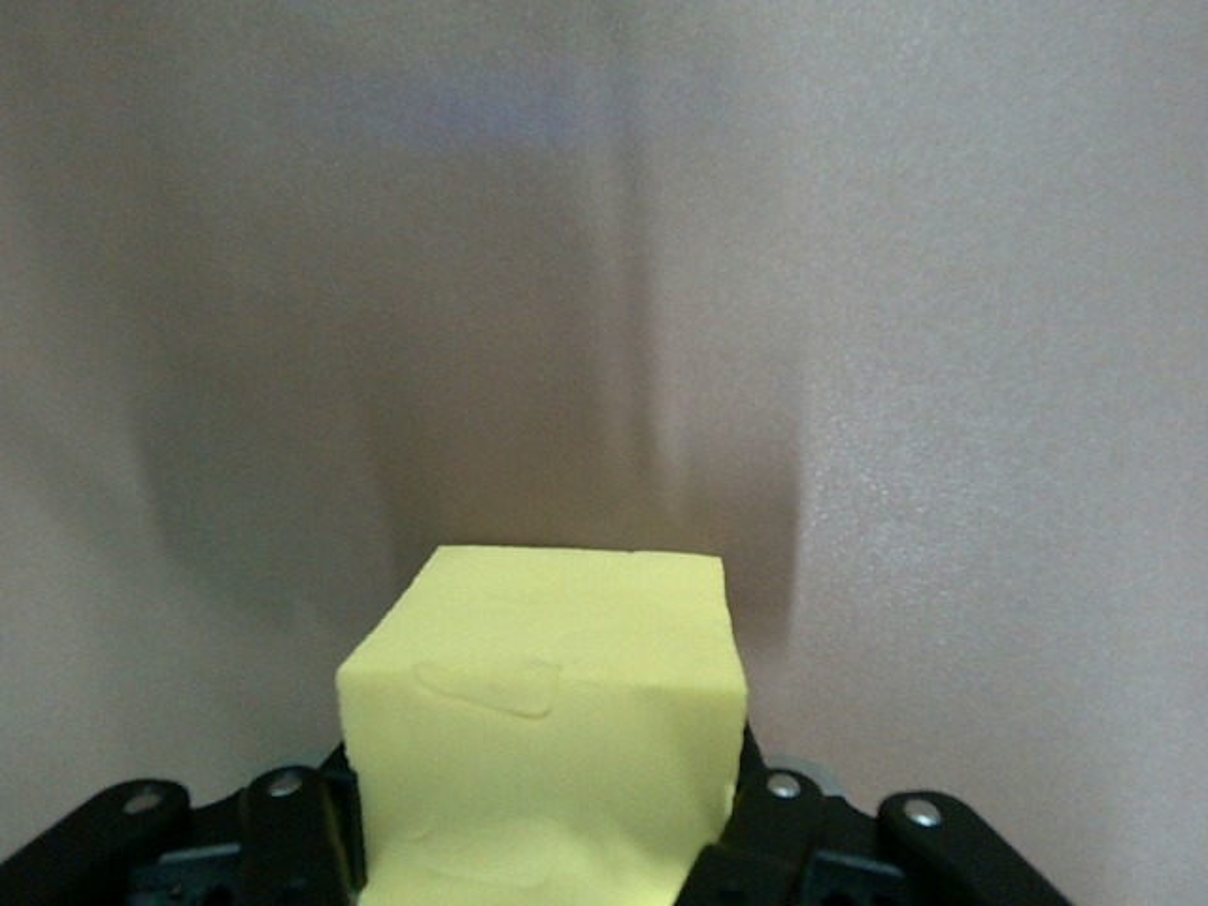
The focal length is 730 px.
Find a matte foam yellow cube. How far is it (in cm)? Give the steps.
Position in the image: (542, 708)
Opposite edges: (344, 726), (742, 726)
Span in the image = 742 - 344 = 398 px
Actual span ≈ 6.0 cm
Distance from the camera = focal length * actual span / span in the image = 730 * 6.0 / 398 = 11.0 cm
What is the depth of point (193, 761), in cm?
18.7
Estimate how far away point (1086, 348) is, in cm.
14.3
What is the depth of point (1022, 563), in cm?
15.4
